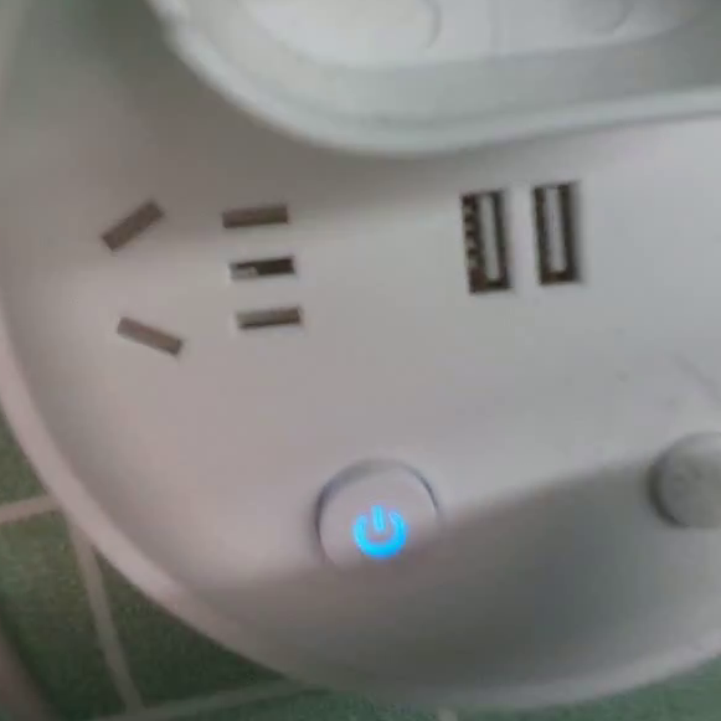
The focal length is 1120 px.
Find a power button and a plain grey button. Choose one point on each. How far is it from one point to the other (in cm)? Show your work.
Power button: at (376, 508), depth ≈ 13.6 cm
Plain grey button: at (701, 483), depth ≈ 14.0 cm
Gap in the image plane ≈ 4.0 cm
Depth gap = 14.0 − 13.6 = 0.4 cm
Distance = √(gap in the image plane² + depth gap²) = √(4.0² + 0.4²) = 4.0 cm
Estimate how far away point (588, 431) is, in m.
0.138
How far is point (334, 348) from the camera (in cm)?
13.2
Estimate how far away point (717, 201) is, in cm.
13.3
